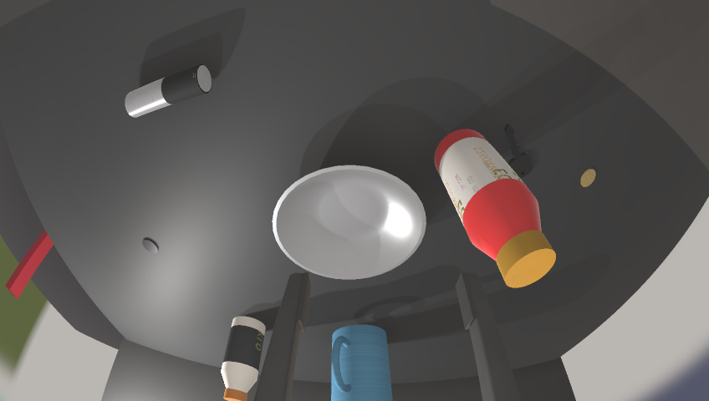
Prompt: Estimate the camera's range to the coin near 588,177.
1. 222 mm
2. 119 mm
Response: 1

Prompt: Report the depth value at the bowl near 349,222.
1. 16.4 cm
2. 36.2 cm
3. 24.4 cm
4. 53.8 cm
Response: 3

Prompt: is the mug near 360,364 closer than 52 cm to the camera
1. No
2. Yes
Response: 2

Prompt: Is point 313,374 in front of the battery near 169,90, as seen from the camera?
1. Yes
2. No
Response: 2

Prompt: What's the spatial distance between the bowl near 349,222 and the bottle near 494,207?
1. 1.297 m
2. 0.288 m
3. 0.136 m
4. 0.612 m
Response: 3

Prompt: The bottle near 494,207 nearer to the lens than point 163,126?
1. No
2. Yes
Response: 2

